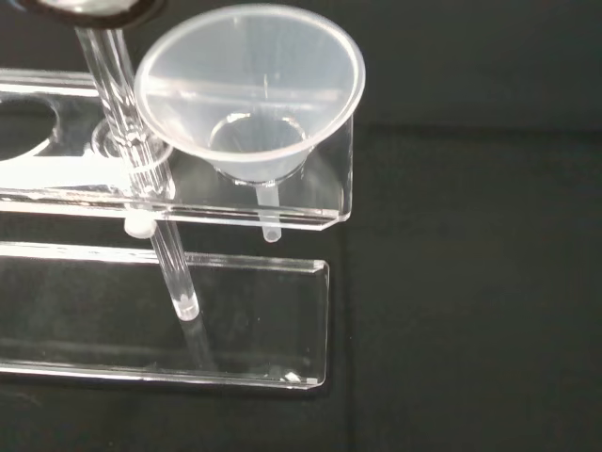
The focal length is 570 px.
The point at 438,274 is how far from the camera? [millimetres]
432 millimetres
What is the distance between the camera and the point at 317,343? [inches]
15.6 inches
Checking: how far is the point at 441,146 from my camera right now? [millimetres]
505 millimetres
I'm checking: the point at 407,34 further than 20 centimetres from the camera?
Yes
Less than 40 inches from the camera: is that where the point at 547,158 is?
Yes
